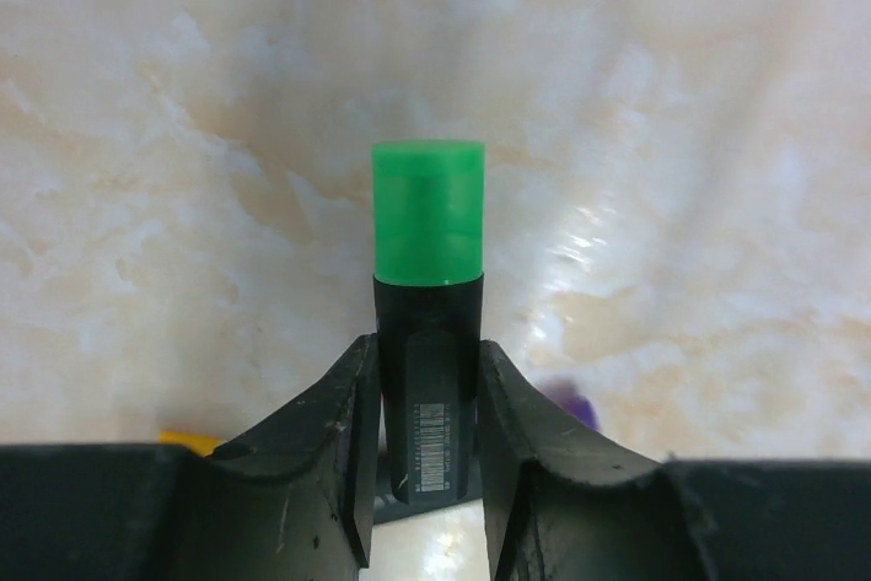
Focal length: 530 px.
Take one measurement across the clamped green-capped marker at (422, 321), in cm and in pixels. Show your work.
Actual size ≈ 2.5 cm
Endpoints: (378, 321), (479, 321)
Size in pixels = 479 - 378 = 101 px
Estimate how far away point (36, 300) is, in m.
0.158
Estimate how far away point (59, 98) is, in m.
0.142
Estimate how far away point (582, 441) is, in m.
0.078
